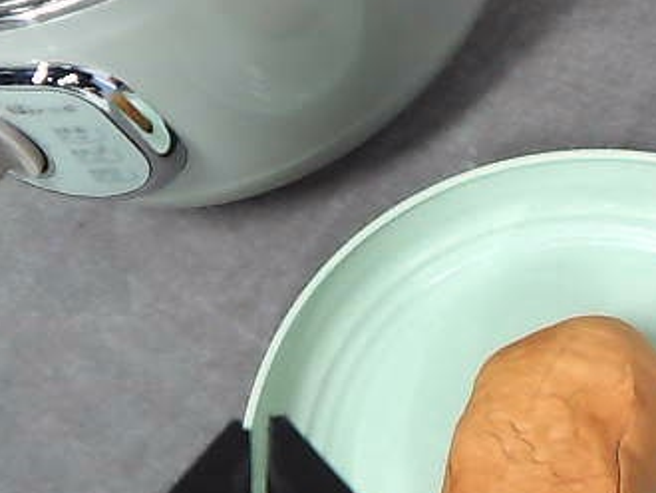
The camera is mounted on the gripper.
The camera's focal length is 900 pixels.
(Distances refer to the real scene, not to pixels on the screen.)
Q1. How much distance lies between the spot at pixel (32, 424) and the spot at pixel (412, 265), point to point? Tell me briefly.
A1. Straight line: 16.6 cm.

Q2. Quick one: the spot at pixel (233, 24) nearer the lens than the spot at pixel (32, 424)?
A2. yes

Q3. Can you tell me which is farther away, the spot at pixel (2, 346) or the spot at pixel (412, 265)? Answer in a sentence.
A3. The spot at pixel (2, 346) is the more distant one.

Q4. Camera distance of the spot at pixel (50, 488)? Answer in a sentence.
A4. It's 33.9 cm away.

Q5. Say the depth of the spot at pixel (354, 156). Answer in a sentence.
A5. It's 35.5 cm away.

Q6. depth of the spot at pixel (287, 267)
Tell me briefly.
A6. About 34.4 cm.

